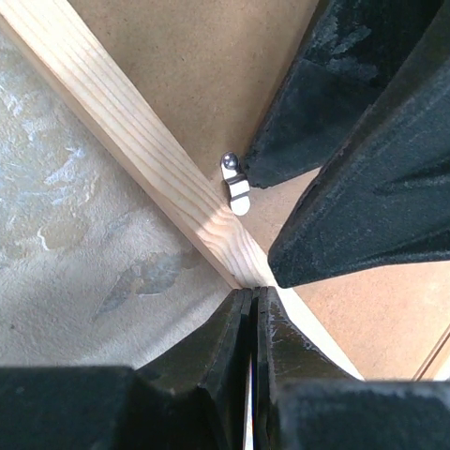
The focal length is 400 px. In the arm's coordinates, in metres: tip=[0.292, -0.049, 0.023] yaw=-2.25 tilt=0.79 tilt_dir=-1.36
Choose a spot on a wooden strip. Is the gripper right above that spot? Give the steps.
Wooden strip: pixel (46, 30)
Spot straight below the gripper: (231, 281)
Offset right in the image ~ -0.059 m
Offset up in the image ~ 0.082 m
Image right, in the arm's axes = (cos(yaw), sin(yaw)) = (cos(-2.25), sin(-2.25)) = (-0.628, -0.778)
Image up, in the arm's axes = (-sin(yaw), cos(yaw)) = (0.778, -0.628)
Move = offset right * image right + offset up * image up = -0.059 * (-0.628, -0.778) + 0.082 * (0.778, -0.628) = (0.101, -0.006) m
Goal = tip + move = (0.292, -0.049) + (0.101, -0.006) = (0.393, -0.055) m
Length of the move = sqrt(0.101**2 + (-0.006)**2) = 0.101 m
Lined up (within 0.02 m)? 0.101 >= 0.02, so no
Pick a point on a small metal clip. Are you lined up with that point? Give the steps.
Small metal clip: pixel (234, 177)
Spot straight below the gripper: (231, 281)
Offset right in the image ~ -0.003 m
Offset up in the image ~ 0.043 m
Image right, in the arm's axes = (cos(yaw), sin(yaw)) = (cos(-2.25), sin(-2.25)) = (-0.628, -0.778)
Image up, in the arm's axes = (-sin(yaw), cos(yaw)) = (0.778, -0.628)
Move = offset right * image right + offset up * image up = -0.003 * (-0.628, -0.778) + 0.043 * (0.778, -0.628) = (0.035, -0.025) m
Goal = tip + move = (0.292, -0.049) + (0.035, -0.025) = (0.327, -0.074) m
Length of the move = sqrt(0.035**2 + (-0.025)**2) = 0.043 m
Lined up (within 0.02 m)? 0.043 >= 0.02, so no
